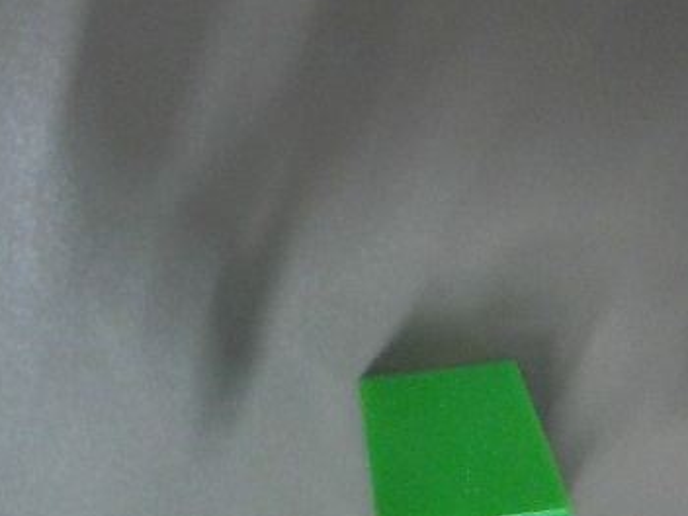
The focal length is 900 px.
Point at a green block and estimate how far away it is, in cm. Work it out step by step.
Location: (472, 505)
Edge pixels: (375, 502), (560, 480)
Apparent size = sqrt((560 - 375)**2 + (502 - 480)**2) = 186 px
Real size ~ 3.1 cm
Distance = focal length * real size / apparent size = 900 * 3.1 / 186 = 15.0 cm
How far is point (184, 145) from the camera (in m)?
0.154
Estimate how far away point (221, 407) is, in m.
0.177
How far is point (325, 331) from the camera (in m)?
0.172
